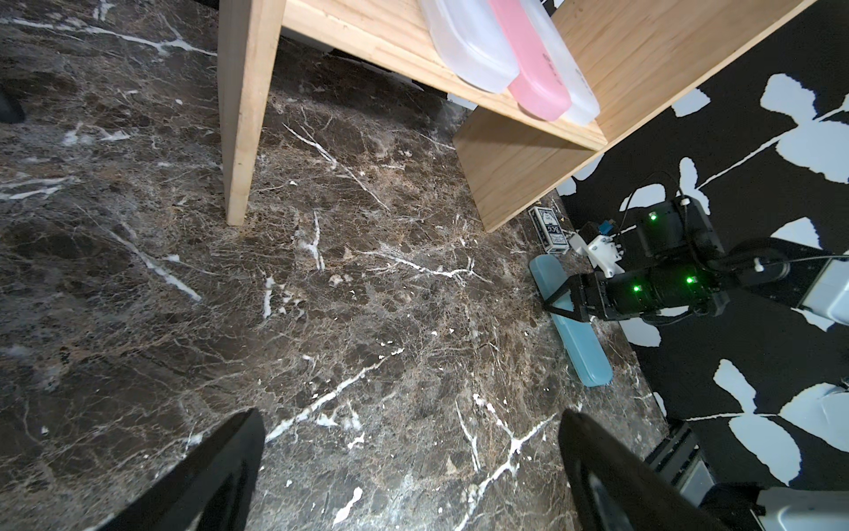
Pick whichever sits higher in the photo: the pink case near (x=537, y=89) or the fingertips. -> The pink case near (x=537, y=89) is higher in the photo.
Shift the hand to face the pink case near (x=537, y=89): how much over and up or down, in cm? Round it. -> Slide 10cm right and 9cm up.
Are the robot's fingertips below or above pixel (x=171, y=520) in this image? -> In the image, the robot's fingertips are above pixel (x=171, y=520).
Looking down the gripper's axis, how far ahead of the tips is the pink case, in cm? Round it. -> Estimated 22cm.
